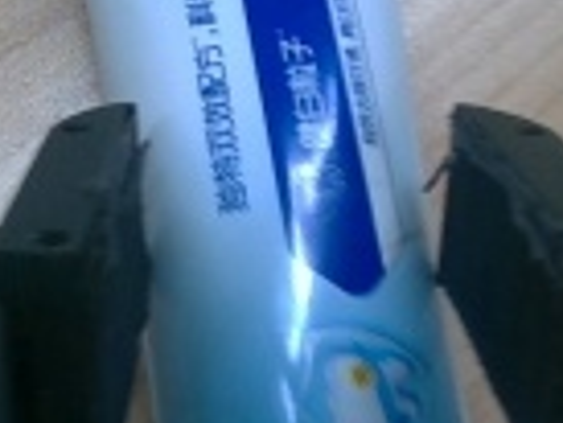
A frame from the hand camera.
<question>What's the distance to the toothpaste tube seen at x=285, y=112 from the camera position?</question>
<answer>It's roughly 10.7 centimetres from the lens.</answer>
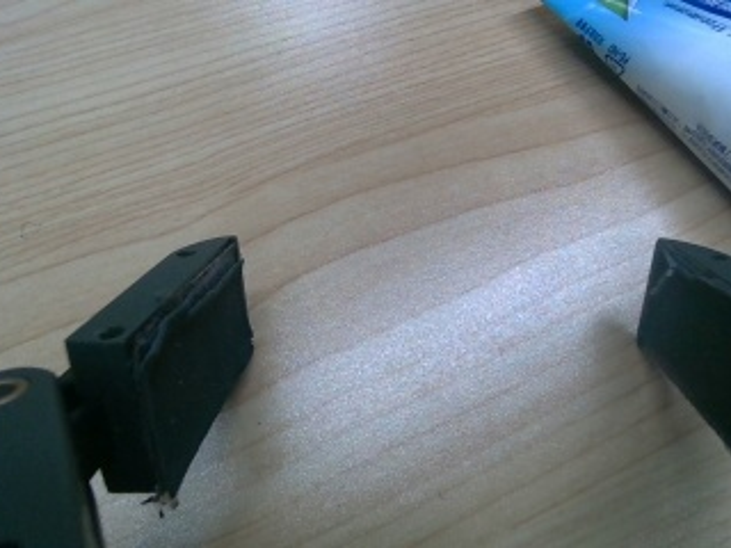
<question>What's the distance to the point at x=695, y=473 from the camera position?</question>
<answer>It's roughly 8.9 centimetres from the lens.</answer>
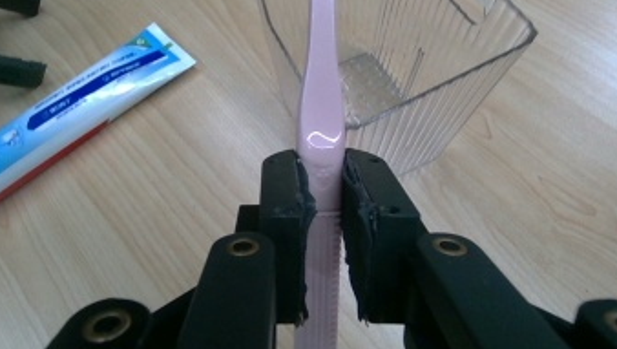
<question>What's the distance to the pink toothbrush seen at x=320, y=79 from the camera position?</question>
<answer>It's roughly 10.3 centimetres from the lens.</answer>
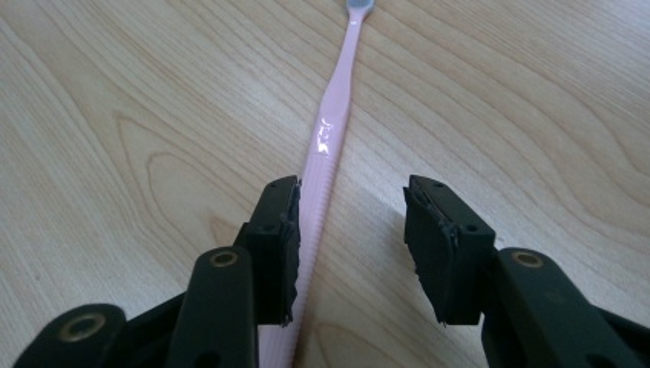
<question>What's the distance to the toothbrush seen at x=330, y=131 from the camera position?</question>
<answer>It's roughly 13.9 centimetres from the lens.</answer>
